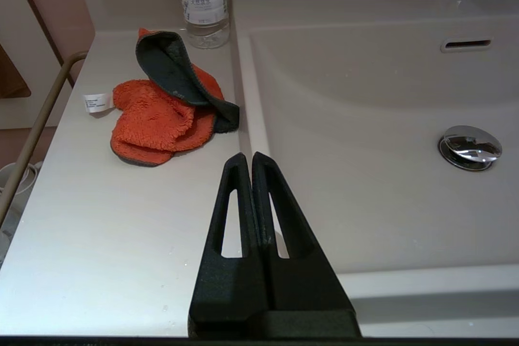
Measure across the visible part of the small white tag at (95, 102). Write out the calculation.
Actual size ≈ 3.1 cm
Opposite edges: (85, 104), (112, 100)
Apparent size = √((112 − 85)² + (104 − 100)²) = 27 px
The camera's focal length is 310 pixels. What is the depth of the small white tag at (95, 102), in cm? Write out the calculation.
Distance = focal length × actual size ÷ apparent size = 310 × 3.1 ÷ 27 = 35.6 cm
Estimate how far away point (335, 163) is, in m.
0.39
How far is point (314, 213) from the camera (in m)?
0.34
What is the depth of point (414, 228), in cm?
33.7
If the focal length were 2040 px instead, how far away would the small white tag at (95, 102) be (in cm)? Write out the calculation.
Distance = focal length × actual size ÷ apparent size = 2040 × 3.1 ÷ 27 = 234.2 cm
